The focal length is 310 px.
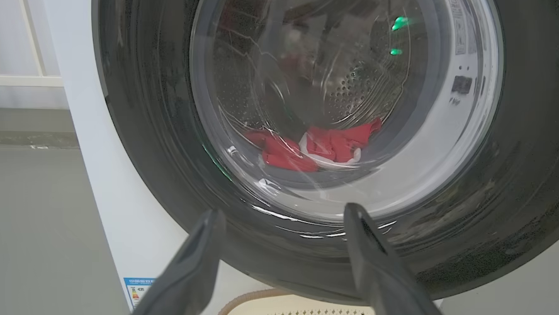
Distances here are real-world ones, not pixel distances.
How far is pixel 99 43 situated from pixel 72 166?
80.5 cm

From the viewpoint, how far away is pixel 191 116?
35.2 cm

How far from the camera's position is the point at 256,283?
48.6cm

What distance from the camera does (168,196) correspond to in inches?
14.13

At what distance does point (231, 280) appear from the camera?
482mm

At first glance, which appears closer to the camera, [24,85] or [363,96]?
[363,96]

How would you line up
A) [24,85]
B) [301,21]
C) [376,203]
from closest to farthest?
[301,21], [376,203], [24,85]

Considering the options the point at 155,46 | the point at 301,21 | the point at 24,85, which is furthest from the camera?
the point at 24,85

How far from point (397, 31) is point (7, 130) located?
3.860ft

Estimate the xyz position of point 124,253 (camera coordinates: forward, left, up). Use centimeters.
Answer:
(45.3, 22.3, -13.9)

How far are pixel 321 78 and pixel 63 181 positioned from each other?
81.9 cm

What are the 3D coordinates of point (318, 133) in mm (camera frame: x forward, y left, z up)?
(439, -54, 34)

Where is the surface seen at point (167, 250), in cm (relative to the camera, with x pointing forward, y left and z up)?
(45.2, 16.1, -13.4)

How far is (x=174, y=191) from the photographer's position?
0.358 m

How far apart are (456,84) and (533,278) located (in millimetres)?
562

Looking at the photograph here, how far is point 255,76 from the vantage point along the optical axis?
386 mm

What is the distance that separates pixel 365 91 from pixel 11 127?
112.9cm

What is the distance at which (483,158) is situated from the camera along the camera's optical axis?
32.7 cm

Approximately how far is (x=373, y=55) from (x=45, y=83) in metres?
1.030

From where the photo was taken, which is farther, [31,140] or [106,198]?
[31,140]

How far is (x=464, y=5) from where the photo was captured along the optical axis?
0.327 metres

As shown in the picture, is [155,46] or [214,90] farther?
[214,90]

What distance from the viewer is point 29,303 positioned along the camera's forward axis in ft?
1.817
